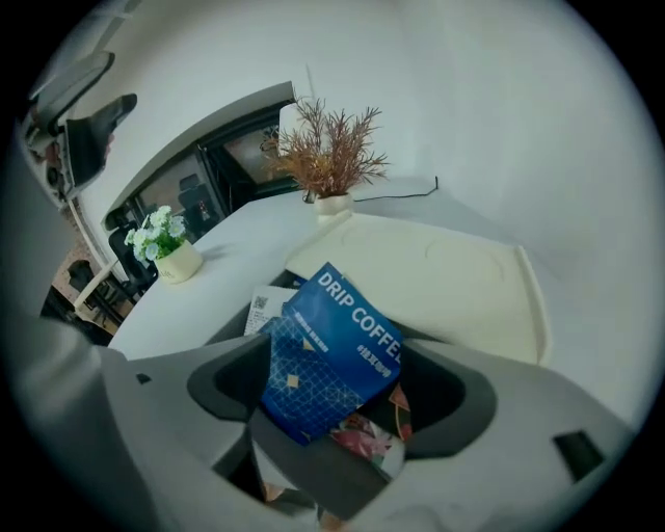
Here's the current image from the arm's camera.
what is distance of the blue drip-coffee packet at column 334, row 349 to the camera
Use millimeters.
101 millimeters.
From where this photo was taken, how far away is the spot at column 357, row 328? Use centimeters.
10.2 centimeters.
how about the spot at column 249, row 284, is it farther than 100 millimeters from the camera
Yes.
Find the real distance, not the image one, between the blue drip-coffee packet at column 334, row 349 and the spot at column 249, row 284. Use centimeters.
21.8 centimeters.
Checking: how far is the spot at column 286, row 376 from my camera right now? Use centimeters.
10.2 centimeters.
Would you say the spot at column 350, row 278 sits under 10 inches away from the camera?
Yes.
